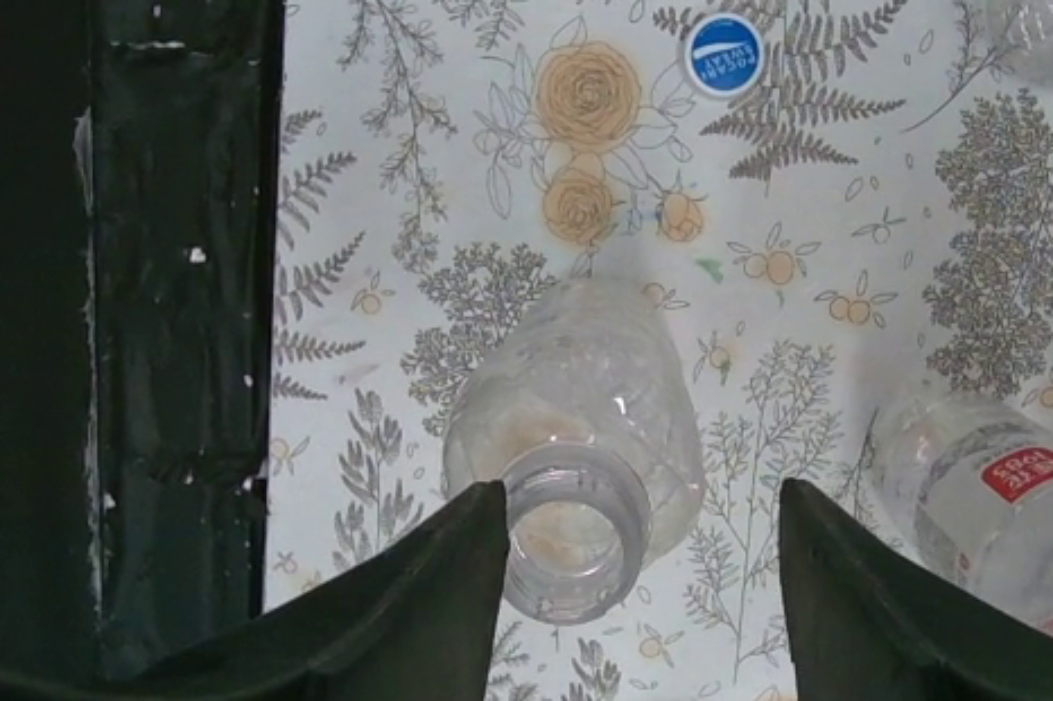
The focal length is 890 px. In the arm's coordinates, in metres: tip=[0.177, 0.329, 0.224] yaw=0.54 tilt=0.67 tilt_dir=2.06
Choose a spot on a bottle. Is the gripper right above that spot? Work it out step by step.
Bottle: pixel (575, 410)
Where the gripper would land: (640, 486)
Gap right in the picture ≈ -0.013 m
Gap up in the picture ≈ 0.006 m
Picture right, in the arm's axes = (cos(yaw), sin(yaw)) = (cos(0.54), sin(0.54)) = (0.858, 0.514)
Picture up, in the arm's axes = (-sin(yaw), cos(yaw)) = (-0.514, 0.858)
Move = gap right × picture right + gap up × picture up = -0.013 × (0.858, 0.514) + 0.006 × (-0.514, 0.858) = (-0.014, -0.002) m
New position = tip + move = (0.177, 0.329) + (-0.014, -0.002) = (0.163, 0.327) m
Distance to move = √((-0.014)² + (-0.002)²) = 0.014 m
Lined up (within 0.02 m)? 0.014 < 0.02, so yes
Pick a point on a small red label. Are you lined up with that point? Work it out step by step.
Small red label: pixel (1027, 466)
Where the gripper would land: (640, 486)
Gap right in the picture ≈ 0.123 m
Gap up in the picture ≈ -0.030 m (measured in the arm's xy plane; from this camera angle, the point appears above the landing spot)
Picture right, in the arm's axes = (cos(yaw), sin(yaw)) = (cos(0.54), sin(0.54)) = (0.858, 0.514)
Picture up, in the arm's axes = (-sin(yaw), cos(yaw)) = (-0.514, 0.858)
Move = gap right × picture right + gap up × picture up = 0.123 × (0.858, 0.514) + (-0.030) × (-0.514, 0.858) = (0.121, 0.037) m
New position = tip + move = (0.177, 0.329) + (0.121, 0.037) = (0.298, 0.366) m
Distance to move = √(0.121² + 0.037²) = 0.127 m
Lined up (within 0.02 m)? 0.127 ≥ 0.02, so no
